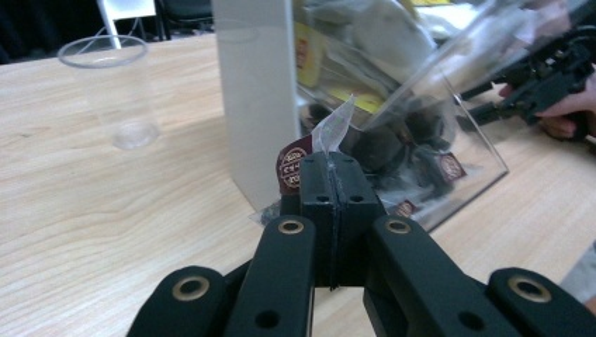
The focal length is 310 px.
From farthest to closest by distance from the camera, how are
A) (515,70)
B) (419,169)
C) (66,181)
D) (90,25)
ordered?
(90,25), (515,70), (66,181), (419,169)

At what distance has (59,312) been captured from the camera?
0.635 ft

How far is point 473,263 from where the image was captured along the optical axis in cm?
23.9

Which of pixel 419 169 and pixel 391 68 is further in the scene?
pixel 419 169

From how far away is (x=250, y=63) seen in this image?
0.176m

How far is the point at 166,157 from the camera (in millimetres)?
306

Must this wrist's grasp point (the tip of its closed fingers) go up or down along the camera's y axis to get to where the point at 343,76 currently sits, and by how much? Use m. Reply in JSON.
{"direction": "up", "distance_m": 0.053}

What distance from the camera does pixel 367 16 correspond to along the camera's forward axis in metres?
0.134

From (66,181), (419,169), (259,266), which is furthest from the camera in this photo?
(66,181)

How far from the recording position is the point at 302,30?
14.5 centimetres

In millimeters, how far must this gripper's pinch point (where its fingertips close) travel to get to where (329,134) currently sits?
28

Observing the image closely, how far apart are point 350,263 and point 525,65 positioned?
0.403 metres

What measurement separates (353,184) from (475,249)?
0.708 ft

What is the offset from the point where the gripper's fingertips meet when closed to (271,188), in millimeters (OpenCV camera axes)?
(-28, 7, 102)

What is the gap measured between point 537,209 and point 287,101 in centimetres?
27.8

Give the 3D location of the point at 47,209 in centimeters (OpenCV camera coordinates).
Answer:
(-20.8, 3.4, 25.0)

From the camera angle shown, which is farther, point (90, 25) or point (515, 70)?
point (90, 25)

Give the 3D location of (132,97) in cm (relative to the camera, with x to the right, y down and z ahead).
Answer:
(-15.3, -6.6, 28.1)

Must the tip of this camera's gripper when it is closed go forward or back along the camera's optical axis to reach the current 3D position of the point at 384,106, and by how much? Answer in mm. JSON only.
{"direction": "forward", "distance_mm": 26}

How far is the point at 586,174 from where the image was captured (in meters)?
0.333

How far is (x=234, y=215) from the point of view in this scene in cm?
25.9

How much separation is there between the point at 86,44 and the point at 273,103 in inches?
8.99

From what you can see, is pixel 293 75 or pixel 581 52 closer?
pixel 293 75

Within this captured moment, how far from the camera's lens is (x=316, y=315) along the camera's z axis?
20.2cm

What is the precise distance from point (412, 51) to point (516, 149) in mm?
309

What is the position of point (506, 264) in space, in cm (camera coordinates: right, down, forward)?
(16.6, 7.6, 24.1)

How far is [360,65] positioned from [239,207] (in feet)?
0.552
